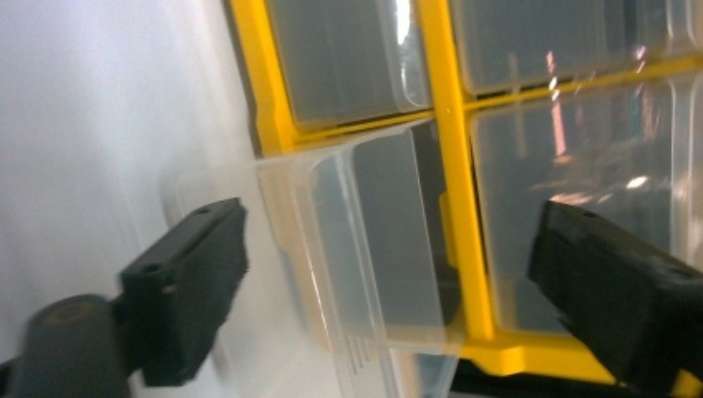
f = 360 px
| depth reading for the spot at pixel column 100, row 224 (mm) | 136 |
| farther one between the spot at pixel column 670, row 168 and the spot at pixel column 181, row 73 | spot at pixel column 181, row 73 |
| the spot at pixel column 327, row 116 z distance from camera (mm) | 196 |
